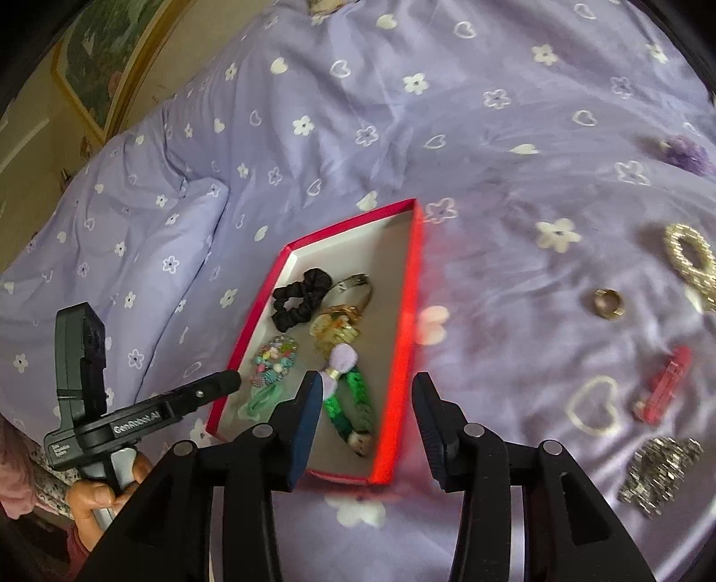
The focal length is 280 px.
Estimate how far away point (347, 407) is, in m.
0.20
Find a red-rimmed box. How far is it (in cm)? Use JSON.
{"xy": [379, 243], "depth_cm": 31.8}
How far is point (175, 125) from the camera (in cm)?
55.6
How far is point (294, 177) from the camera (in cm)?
52.5
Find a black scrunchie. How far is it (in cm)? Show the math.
Position in the image: (317, 281)
Edges: (271, 317), (332, 282)
Apparent size = sqrt((332 - 271)^2 + (317 - 282)^2) = 70 px
Physical size: about 8.4 cm
Depth = focal length * physical size / apparent size = 280 * 8.4 / 70 = 33.6 cm
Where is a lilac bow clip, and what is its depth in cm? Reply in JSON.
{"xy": [341, 360], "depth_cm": 20.2}
